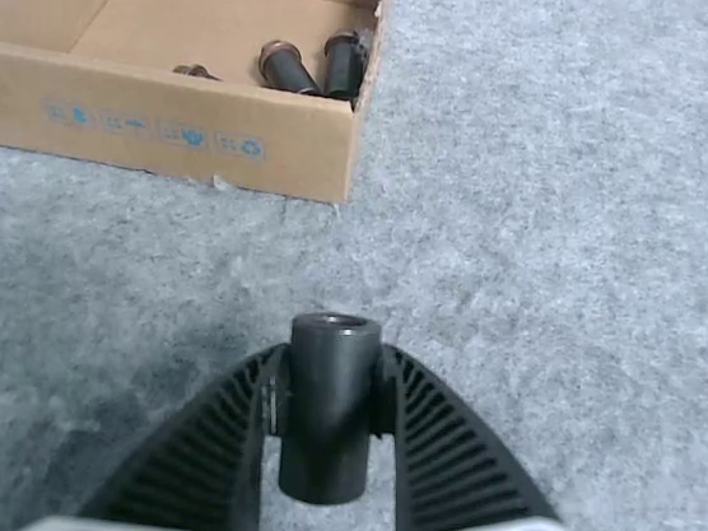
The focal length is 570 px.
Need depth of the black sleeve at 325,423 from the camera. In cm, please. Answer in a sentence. The z-distance from the camera to the black sleeve at 325,423 is 11.7 cm.
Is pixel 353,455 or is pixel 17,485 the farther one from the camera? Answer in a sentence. Of the pair pixel 353,455 and pixel 17,485, the one farther out is pixel 17,485.
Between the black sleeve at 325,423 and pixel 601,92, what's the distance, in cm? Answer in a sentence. Between the black sleeve at 325,423 and pixel 601,92, the distance is 24.3 cm.
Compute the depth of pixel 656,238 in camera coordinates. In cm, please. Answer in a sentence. Pixel 656,238 appears at a camera distance of 23.3 cm.
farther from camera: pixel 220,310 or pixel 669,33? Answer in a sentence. Of the two, pixel 220,310 and pixel 669,33, the farther is pixel 669,33.
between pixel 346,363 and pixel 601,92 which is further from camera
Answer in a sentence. In this photo, of pixel 346,363 and pixel 601,92, the more distant one is pixel 601,92.
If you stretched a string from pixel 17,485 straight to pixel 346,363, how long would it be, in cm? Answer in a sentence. The straight-line distance between pixel 17,485 and pixel 346,363 is 11.5 cm.
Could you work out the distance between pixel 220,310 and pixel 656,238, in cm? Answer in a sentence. The distance of pixel 220,310 from pixel 656,238 is about 17.5 cm.
